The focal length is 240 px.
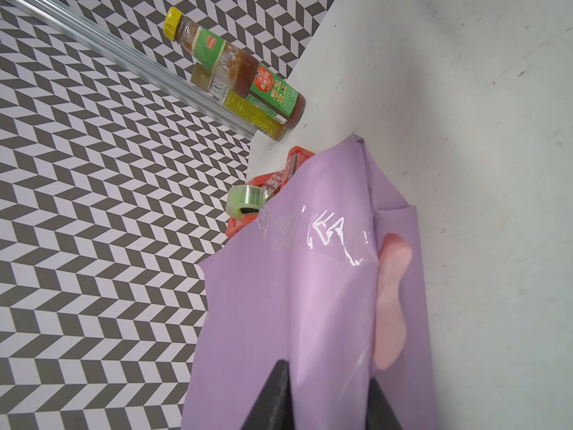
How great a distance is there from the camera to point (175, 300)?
1.417ft

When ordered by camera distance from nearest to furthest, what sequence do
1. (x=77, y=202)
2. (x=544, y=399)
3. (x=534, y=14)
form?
(x=544, y=399) → (x=534, y=14) → (x=77, y=202)

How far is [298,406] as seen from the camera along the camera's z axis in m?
0.079

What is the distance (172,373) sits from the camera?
1.236 ft

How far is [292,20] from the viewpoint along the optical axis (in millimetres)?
553

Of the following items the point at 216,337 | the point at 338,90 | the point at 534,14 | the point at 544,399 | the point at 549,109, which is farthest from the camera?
the point at 338,90

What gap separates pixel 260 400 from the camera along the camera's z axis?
6.7 cm

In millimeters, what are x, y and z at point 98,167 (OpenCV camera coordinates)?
(-341, -80, 480)

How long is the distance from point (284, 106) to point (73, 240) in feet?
1.244

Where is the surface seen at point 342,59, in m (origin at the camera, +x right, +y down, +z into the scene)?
(0.077, -0.192, 0.321)

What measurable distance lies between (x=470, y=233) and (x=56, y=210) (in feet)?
1.758

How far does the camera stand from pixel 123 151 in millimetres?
523

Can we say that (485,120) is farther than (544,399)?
Yes

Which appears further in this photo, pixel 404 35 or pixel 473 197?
pixel 404 35

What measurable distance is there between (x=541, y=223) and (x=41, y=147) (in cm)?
63.0

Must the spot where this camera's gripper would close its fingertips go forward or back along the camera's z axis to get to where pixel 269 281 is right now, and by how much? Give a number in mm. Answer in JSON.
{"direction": "forward", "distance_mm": 64}

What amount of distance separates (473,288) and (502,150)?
71mm

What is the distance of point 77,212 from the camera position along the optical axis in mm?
421

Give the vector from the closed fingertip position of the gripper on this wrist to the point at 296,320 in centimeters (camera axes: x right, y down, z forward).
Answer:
(-0.4, -1.5, 0.5)

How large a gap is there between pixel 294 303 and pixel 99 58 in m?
0.753

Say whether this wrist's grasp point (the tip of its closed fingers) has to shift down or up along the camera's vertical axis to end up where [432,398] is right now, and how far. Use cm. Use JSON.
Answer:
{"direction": "down", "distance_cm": 3.2}

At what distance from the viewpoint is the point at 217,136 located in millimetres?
698

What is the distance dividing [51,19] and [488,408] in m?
0.866

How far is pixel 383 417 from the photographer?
5.8 cm

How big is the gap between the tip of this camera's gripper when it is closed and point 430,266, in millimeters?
93

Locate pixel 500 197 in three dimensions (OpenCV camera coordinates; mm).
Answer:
(111, -9, 115)

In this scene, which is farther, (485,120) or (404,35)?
(404,35)
